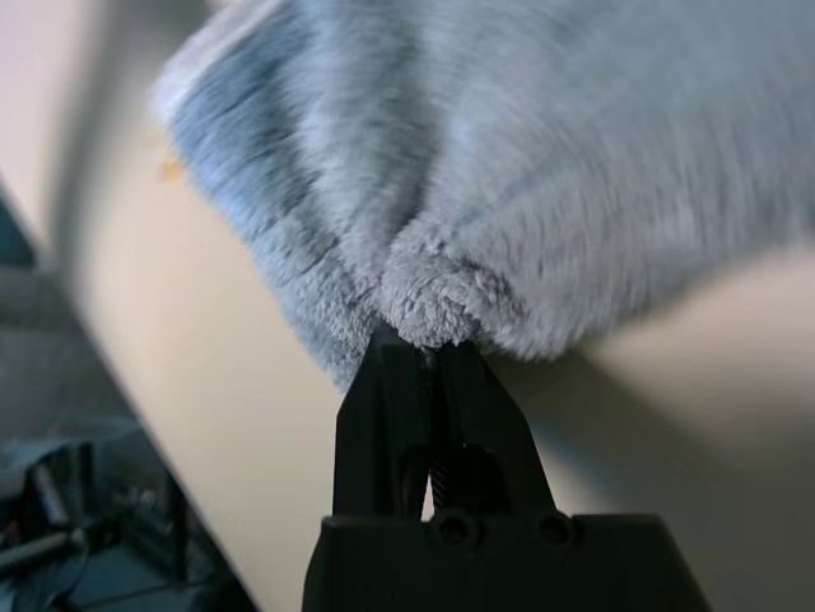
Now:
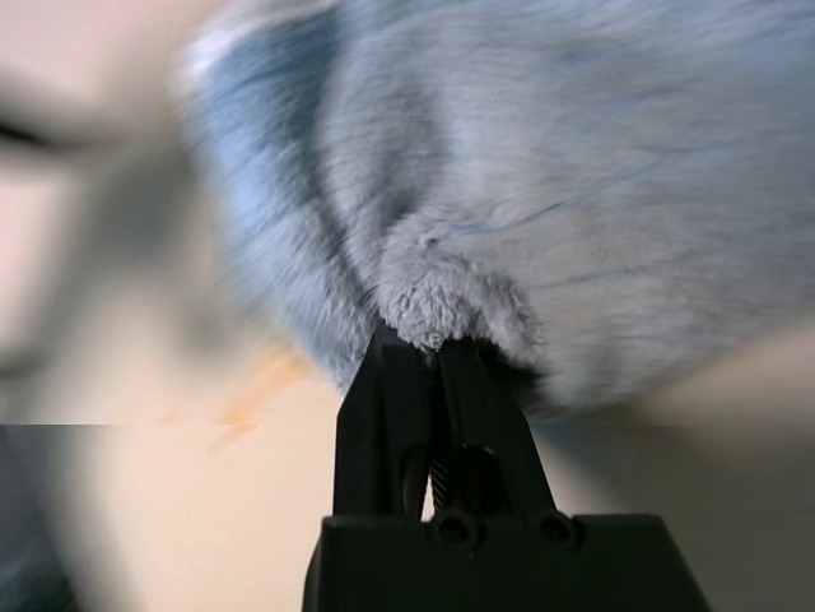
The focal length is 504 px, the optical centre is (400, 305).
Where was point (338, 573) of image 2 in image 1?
on the gripper
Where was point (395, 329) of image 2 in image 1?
moved
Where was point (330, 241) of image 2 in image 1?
moved
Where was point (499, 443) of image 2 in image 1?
on the gripper
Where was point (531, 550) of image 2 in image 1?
on the gripper
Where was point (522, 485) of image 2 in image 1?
on the gripper
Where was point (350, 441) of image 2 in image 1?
on the gripper
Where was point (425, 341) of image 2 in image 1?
moved
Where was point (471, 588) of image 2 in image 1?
on the gripper
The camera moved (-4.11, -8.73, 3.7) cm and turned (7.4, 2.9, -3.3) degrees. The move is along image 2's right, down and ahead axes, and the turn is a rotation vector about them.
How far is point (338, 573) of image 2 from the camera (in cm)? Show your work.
Match in image 1: it moves with the camera, so can't triangulate
Estimated depth ≈ 6.1 cm
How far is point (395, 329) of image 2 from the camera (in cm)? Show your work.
Match in image 1: it moved, so can't triangulate
Estimated depth ≈ 11.6 cm
